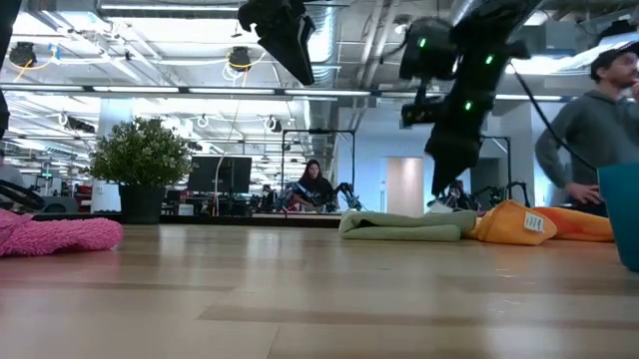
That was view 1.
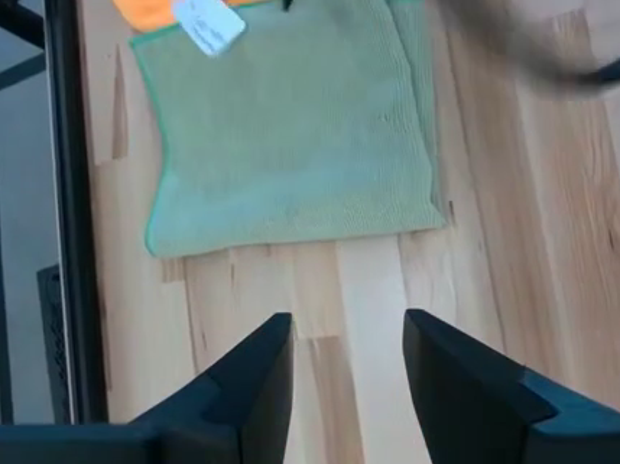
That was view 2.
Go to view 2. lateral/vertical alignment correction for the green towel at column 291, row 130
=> left 19 millimetres, up 20 millimetres
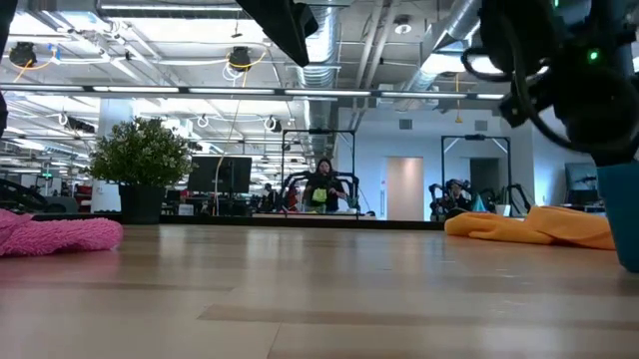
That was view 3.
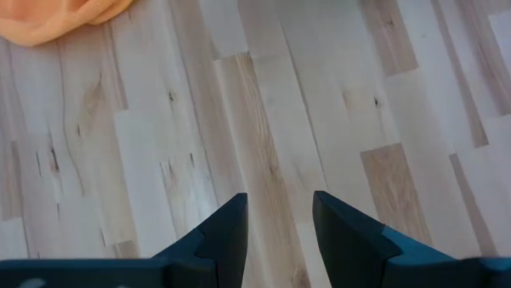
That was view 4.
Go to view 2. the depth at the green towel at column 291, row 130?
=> approximately 350 millimetres
